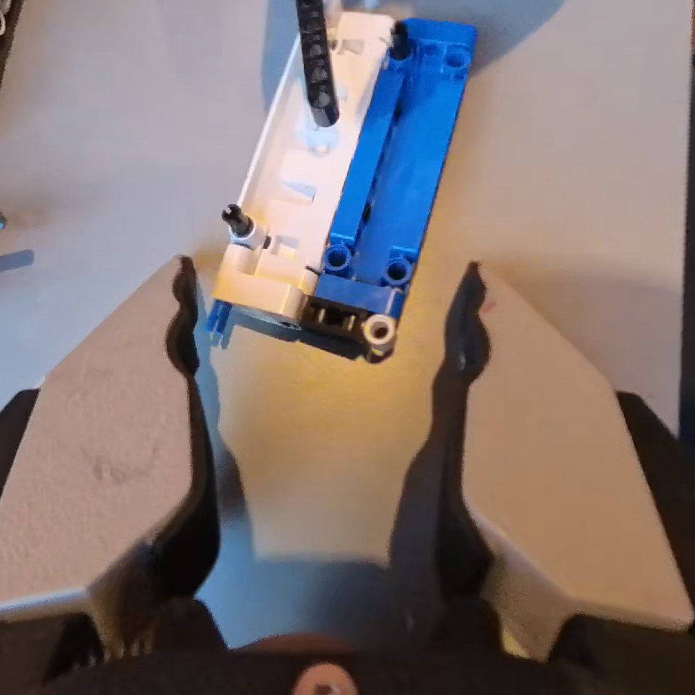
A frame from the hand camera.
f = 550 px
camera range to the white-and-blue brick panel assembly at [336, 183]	6 inches
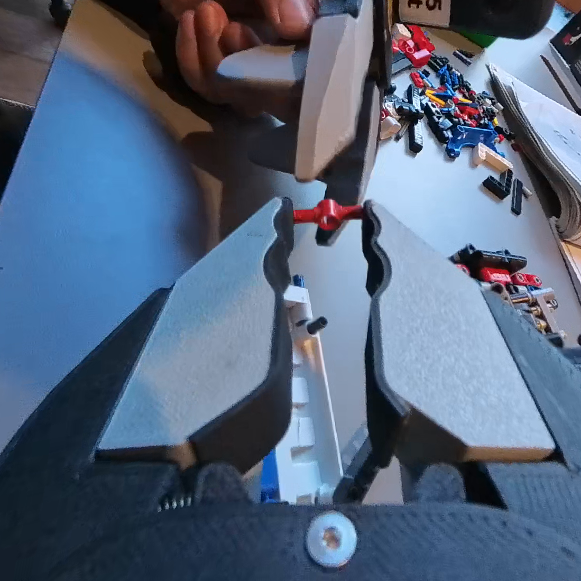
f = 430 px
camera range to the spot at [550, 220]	14 inches
